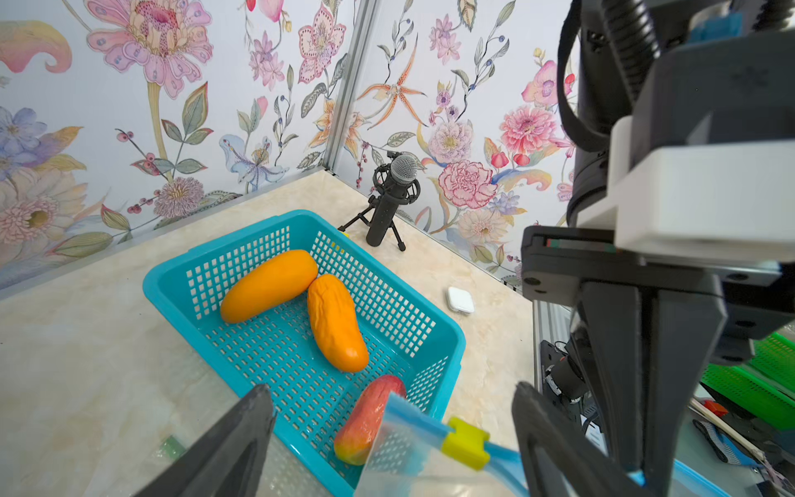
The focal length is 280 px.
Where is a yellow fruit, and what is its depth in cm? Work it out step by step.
Location: (283, 276)
Opposite edges: (257, 267), (276, 305)
Apparent size = √((276 − 257)² + (305 − 267)²) = 42 px
Physical size ≈ 5.8 cm
Depth = focal length × physical size ÷ apparent size = 280 × 5.8 ÷ 42 = 38.7 cm
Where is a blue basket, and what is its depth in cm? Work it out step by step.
Location: (266, 351)
Opposite edges: (241, 396), (380, 264)
Apparent size = √((380 − 241)² + (396 − 264)²) = 192 px
Physical size ≈ 25.7 cm
Depth = focal length × physical size ÷ apparent size = 280 × 25.7 ÷ 192 = 37.5 cm
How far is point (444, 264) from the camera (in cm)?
73.0
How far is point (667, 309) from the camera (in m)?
0.11
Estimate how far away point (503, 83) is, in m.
0.67
